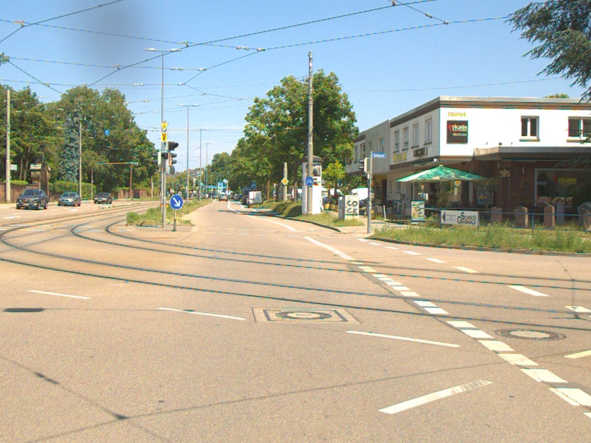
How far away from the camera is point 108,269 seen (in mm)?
15081

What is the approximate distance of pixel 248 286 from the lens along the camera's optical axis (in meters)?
12.8

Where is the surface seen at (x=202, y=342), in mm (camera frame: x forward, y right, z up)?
(7584, -909, -1119)

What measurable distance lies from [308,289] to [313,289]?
3.4 inches

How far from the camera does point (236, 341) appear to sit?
7.75 meters

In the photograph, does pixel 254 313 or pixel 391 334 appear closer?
pixel 391 334

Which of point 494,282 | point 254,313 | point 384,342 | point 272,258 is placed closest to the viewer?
point 384,342

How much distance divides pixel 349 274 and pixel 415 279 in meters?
1.31

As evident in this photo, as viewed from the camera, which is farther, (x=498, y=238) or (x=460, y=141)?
(x=460, y=141)

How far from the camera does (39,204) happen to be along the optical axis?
210ft

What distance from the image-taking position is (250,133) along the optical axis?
221ft

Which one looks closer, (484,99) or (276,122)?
(484,99)

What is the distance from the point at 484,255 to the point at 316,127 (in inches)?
1562

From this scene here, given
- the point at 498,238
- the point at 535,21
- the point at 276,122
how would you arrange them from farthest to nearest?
the point at 276,122, the point at 535,21, the point at 498,238

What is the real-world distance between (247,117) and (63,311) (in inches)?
2413

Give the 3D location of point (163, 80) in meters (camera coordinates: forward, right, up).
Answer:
(49.09, -8.44, 8.58)

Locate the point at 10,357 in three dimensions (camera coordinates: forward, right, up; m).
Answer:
(6.65, -2.45, -1.12)

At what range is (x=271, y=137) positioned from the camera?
61.3 m

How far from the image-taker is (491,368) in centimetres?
681

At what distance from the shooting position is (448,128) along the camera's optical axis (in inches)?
1805

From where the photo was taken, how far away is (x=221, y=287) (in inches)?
492

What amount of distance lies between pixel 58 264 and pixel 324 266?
18.3 ft

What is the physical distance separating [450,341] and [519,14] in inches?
1198
